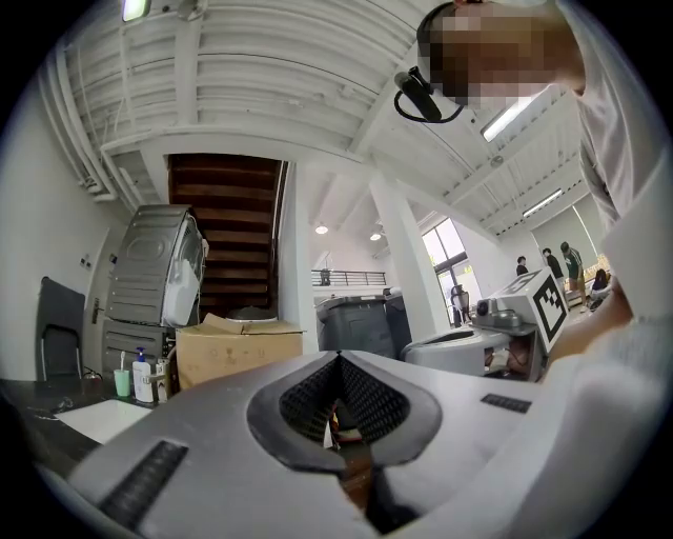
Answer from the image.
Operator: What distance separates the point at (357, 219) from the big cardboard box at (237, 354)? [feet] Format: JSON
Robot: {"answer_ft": 10.7}
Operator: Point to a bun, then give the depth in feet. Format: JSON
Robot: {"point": null, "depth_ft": null}
